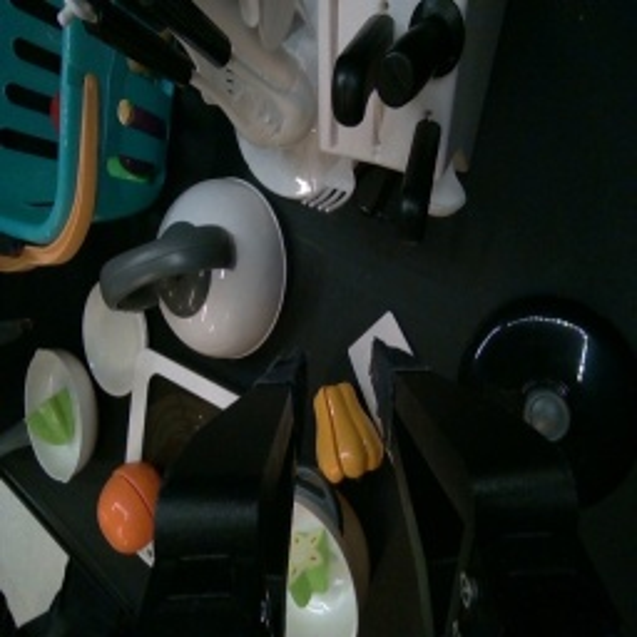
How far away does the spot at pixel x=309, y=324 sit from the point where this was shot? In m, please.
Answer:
The depth of the spot at pixel x=309, y=324 is 0.337 m.
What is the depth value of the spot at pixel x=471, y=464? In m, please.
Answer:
In this image, the depth of the spot at pixel x=471, y=464 is roughly 0.074 m.
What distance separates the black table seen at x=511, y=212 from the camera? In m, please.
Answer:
In this image, the depth of the black table seen at x=511, y=212 is roughly 0.262 m.
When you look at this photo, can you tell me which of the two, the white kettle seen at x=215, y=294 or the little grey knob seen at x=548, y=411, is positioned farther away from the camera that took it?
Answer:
Between the little grey knob seen at x=548, y=411 and the white kettle seen at x=215, y=294, the one that lies farther from the camera is the white kettle.
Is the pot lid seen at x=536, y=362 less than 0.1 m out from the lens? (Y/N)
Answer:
N
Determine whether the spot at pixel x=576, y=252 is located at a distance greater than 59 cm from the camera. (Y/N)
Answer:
N
